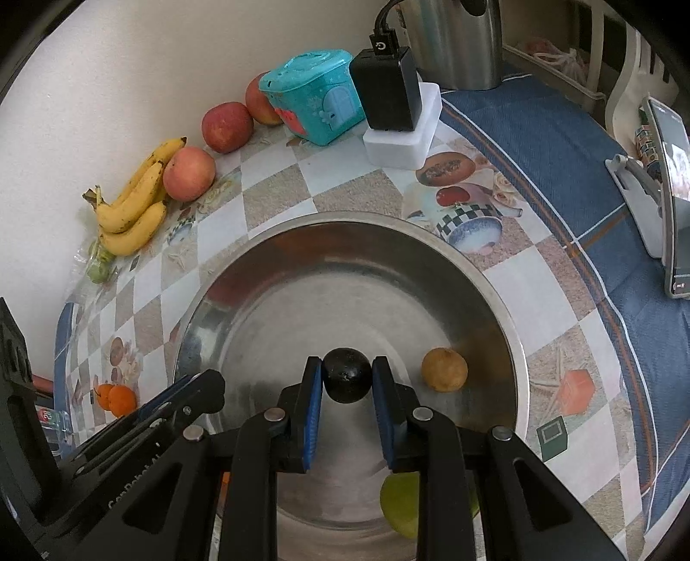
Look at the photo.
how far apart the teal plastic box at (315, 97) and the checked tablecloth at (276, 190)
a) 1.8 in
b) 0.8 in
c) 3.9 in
c
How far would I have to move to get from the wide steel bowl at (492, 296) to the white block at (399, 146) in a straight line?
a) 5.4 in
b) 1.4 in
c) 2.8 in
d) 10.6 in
a
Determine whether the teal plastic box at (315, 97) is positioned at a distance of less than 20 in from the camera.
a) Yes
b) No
a
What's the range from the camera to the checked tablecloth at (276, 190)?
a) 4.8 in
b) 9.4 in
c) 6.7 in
b
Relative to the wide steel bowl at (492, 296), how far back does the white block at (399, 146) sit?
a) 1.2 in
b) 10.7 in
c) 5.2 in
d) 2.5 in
d
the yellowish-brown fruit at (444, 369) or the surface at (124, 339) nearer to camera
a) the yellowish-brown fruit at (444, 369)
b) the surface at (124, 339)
a
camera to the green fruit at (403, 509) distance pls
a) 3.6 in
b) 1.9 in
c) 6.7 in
a
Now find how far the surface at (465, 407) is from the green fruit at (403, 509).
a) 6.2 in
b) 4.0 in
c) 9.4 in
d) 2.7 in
d
